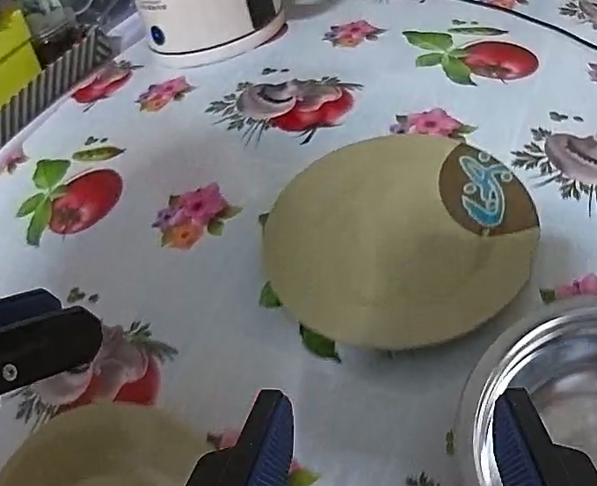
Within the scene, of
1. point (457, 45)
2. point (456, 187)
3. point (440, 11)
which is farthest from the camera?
point (440, 11)

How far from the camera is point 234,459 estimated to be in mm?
94

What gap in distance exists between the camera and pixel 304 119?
393 millimetres

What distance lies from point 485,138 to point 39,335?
29.7 centimetres

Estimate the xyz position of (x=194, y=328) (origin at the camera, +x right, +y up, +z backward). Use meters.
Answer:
(-0.057, -0.046, -0.288)

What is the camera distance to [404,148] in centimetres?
32.2

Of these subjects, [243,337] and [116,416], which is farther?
[243,337]

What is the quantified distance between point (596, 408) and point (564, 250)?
0.097 metres

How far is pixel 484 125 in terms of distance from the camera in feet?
1.153

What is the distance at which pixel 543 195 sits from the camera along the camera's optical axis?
0.983 feet

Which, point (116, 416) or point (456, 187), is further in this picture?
point (456, 187)

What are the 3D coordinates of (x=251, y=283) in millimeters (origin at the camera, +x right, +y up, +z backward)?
(-27, -22, -301)

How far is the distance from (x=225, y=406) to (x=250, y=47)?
0.353 m

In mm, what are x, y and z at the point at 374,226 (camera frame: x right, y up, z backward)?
(42, 9, -299)

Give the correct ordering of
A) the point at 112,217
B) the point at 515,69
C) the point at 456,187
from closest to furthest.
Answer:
the point at 456,187 < the point at 112,217 < the point at 515,69

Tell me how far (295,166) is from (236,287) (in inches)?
3.91

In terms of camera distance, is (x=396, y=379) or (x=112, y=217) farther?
(x=112, y=217)

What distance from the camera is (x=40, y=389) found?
28.2 centimetres

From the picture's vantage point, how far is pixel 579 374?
20.3cm

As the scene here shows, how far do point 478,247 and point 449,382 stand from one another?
0.075 metres

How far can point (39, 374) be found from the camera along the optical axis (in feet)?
0.478

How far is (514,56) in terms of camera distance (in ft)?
1.347
